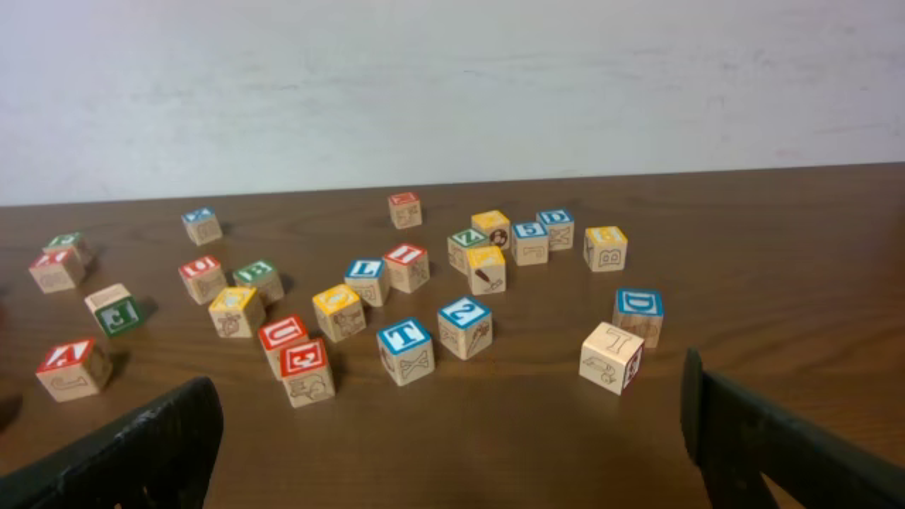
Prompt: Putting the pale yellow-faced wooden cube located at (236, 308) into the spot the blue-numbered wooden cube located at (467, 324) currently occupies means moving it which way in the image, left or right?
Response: Right

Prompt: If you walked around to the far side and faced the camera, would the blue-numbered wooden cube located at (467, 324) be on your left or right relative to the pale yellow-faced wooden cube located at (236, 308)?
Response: Left

